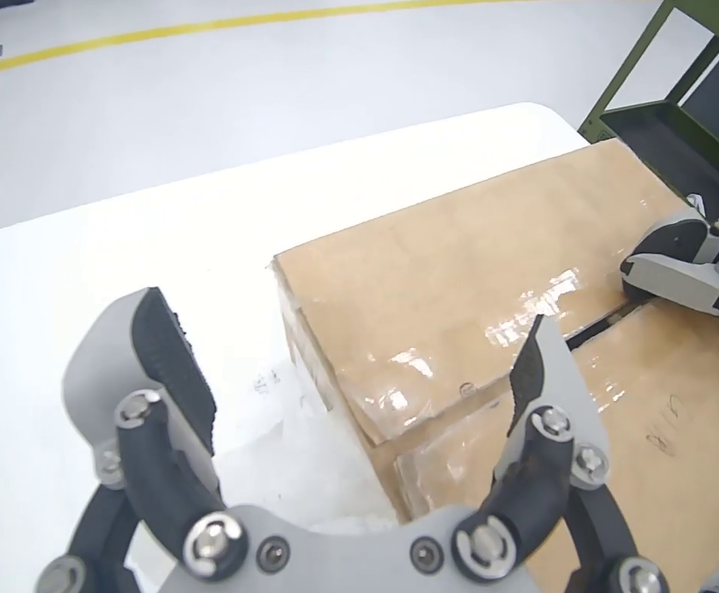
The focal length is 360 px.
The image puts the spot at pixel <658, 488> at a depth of 16.4 centimeters.
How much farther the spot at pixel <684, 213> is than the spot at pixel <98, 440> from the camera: 13.3 centimeters.
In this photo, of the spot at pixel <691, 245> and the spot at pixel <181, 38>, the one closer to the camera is the spot at pixel <691, 245>.
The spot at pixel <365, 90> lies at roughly 165.1 centimeters from the camera.
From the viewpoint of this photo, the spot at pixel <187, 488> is 6.8 centimeters away.
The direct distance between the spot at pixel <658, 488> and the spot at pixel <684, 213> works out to 16.2 centimeters.
